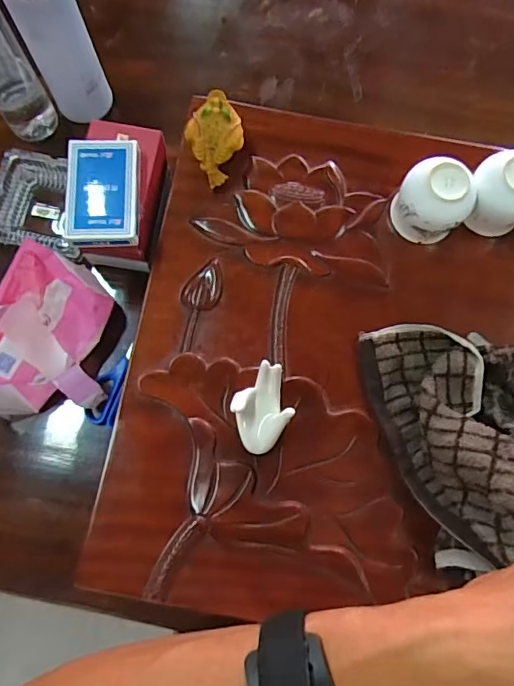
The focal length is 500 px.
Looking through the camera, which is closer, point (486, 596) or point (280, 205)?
point (486, 596)

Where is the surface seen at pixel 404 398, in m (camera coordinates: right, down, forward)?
(0.139, 0.052, 0.468)

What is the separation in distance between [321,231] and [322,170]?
0.07m

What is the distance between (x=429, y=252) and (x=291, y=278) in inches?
5.77

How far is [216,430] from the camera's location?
0.46 metres

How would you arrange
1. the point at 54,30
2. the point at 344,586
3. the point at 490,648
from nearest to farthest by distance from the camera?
the point at 490,648 < the point at 344,586 < the point at 54,30

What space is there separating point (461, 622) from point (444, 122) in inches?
23.14

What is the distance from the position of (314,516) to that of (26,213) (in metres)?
0.46

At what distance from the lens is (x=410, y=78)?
0.63 metres

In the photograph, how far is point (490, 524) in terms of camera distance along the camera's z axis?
1.341 ft

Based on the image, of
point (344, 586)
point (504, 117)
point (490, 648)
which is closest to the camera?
point (490, 648)

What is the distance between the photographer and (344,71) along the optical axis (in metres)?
0.63

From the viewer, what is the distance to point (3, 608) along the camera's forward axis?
3.939 feet

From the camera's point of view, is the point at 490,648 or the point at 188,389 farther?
the point at 188,389

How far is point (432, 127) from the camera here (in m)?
0.62

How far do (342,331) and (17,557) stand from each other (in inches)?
15.43

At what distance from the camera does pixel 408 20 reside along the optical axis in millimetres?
638

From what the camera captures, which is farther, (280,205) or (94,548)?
(280,205)

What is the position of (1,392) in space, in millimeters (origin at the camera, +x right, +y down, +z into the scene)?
(-257, 49, 500)

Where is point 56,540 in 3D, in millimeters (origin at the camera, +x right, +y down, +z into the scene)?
(-203, 201, 502)

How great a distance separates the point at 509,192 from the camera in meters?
0.45

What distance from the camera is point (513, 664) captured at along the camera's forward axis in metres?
0.20

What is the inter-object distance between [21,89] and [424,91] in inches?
19.07
